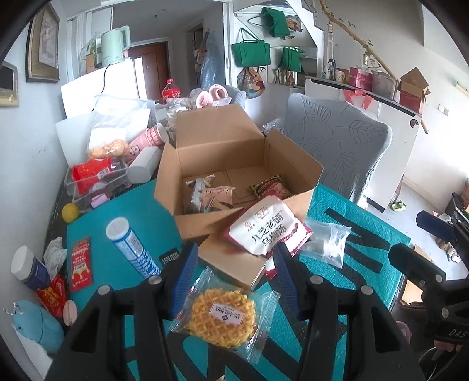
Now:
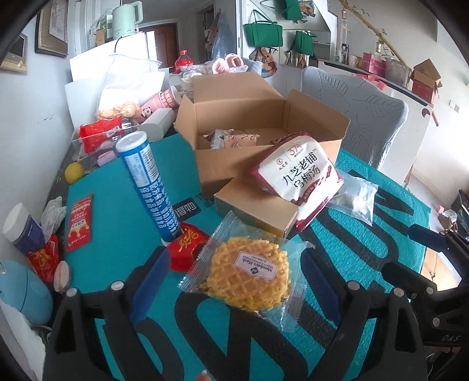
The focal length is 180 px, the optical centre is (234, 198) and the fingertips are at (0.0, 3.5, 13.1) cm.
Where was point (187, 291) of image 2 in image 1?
[174, 331]
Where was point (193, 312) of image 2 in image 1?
[180, 346]
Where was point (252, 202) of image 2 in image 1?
[227, 256]
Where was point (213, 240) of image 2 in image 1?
[193, 291]
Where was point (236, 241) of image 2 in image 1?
[211, 293]
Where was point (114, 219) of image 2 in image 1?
[111, 264]
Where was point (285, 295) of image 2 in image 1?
[251, 335]
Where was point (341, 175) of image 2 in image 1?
[310, 225]
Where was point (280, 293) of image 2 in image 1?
[246, 334]
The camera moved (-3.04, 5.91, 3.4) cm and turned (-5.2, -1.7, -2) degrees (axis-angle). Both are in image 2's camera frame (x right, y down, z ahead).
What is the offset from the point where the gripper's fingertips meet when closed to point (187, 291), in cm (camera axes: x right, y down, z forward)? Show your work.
In image 1: (174, 331)
Lens distortion: too large to triangulate
Estimated depth ≈ 16.2 cm
Right of the camera ≈ -4.8 cm
Down from the camera ≈ 9.5 cm
Offset = (right, down, depth) - fingertips = (-4.8, 9.5, 16.2) - (0.0, 3.5, 13.1) = (-4.8, 6.0, 3.1) cm
Would closing now pinch that exact spot? no
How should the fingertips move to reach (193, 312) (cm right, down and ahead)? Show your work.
In image 1: (180, 346)
Lens distortion: too large to triangulate
Estimated depth ≈ 15.9 cm
Right of the camera ≈ -4.2 cm
Down from the camera ≈ 12.0 cm
Offset = (right, down, depth) - fingertips = (-4.2, 12.0, 15.9) - (0.0, 3.5, 13.1) = (-4.2, 8.5, 2.8) cm
Would closing now pinch that exact spot? no
